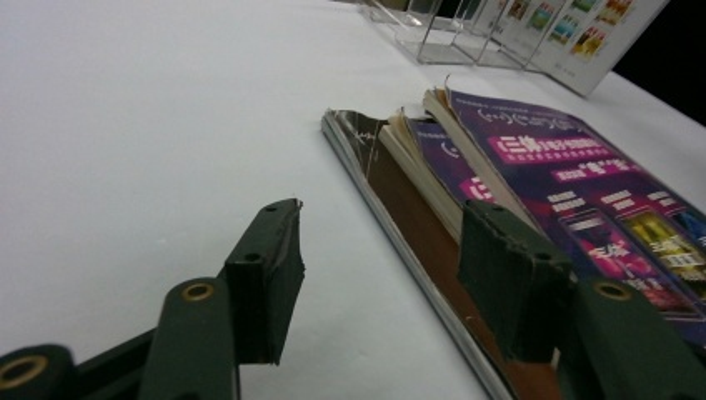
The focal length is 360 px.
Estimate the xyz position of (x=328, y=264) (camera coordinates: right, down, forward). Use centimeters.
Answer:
(-1.0, 2.8, 15.7)

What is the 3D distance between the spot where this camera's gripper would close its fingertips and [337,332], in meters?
0.050

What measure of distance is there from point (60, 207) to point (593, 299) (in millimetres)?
175

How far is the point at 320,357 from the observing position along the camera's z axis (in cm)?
12.8

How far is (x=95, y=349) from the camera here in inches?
4.32

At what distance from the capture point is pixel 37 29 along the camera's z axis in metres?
0.221

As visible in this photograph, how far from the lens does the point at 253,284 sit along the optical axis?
2.73 inches

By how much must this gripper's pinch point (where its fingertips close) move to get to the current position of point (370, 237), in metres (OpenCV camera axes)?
(-0.001, 0.011, 0.062)

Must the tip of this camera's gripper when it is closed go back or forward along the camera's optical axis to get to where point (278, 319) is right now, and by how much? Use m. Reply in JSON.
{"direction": "back", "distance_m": 0.036}

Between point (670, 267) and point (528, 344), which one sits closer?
point (528, 344)

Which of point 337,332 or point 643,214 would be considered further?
point 643,214

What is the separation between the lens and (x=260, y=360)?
7.4 cm

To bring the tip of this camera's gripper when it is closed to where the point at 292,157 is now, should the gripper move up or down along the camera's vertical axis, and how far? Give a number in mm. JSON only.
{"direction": "up", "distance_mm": 31}

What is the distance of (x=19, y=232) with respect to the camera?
0.129m

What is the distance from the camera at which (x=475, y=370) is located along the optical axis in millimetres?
139

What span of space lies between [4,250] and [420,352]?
0.152 meters

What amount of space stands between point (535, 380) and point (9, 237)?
0.650 feet

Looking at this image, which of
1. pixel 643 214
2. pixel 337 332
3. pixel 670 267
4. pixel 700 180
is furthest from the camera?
pixel 700 180

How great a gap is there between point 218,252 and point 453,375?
104 millimetres

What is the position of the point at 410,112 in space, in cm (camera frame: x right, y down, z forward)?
(4.5, -6.8, 27.9)

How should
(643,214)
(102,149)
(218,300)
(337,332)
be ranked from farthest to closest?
(643,214), (102,149), (337,332), (218,300)

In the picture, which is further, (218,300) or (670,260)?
(670,260)

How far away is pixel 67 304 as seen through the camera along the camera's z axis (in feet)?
0.382

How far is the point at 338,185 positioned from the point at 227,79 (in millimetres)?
115

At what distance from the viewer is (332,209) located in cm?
18.2

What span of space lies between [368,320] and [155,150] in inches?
5.11

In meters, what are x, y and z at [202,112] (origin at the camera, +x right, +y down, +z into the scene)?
(-0.087, -0.051, 0.208)
